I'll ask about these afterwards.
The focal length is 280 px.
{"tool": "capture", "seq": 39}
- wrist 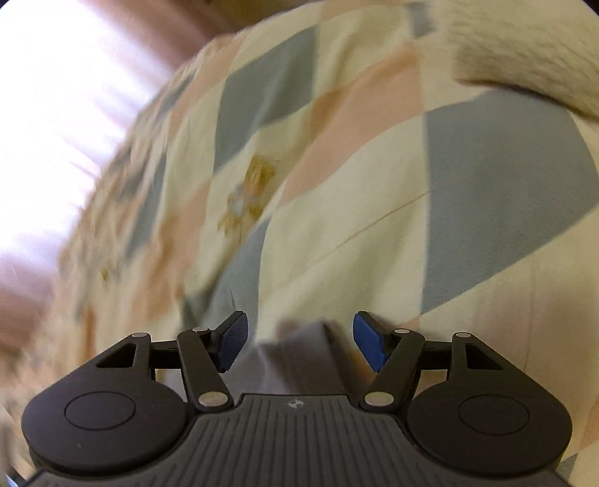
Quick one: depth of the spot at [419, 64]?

It's roughly 0.197 meters from the lens.

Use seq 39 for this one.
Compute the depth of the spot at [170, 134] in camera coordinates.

About 0.361 meters from the camera.

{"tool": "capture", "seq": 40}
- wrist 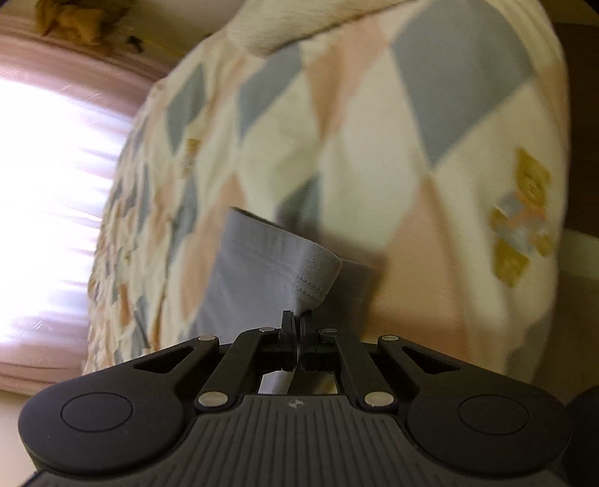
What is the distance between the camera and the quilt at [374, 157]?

0.200 meters from the camera.

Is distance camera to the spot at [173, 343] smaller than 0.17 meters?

no

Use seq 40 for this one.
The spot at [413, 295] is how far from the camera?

Somewhere near 0.161 meters.

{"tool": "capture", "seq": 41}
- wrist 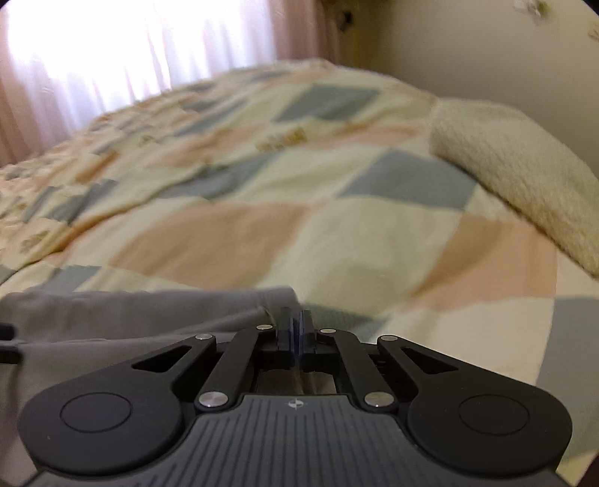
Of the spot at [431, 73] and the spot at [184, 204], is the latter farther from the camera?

no

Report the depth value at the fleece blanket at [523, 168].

0.220 meters, roughly.

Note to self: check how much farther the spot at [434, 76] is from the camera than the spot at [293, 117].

Looks like 0.833 meters.

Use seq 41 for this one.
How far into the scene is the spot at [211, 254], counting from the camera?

It's about 0.247 meters away.

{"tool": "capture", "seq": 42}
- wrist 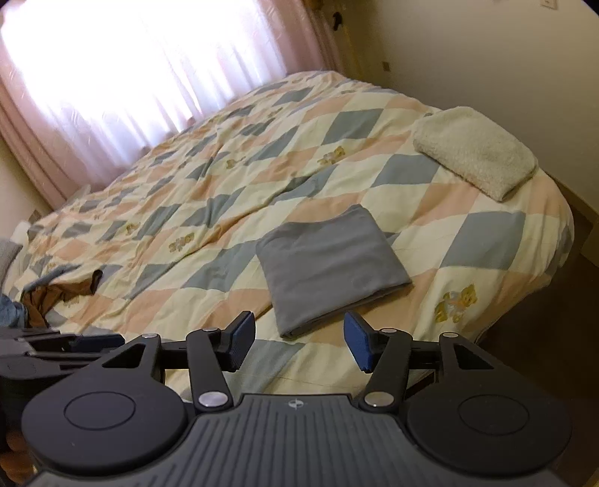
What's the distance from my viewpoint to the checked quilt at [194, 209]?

Roughly 0.784 meters from the viewpoint.

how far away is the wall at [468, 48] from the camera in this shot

About 1.062 meters.

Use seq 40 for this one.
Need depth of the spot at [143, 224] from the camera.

Somewhere near 0.598 meters.

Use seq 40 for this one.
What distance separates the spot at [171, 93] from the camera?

Roughly 0.540 meters from the viewpoint.

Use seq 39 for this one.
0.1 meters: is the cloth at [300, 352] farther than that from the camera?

yes

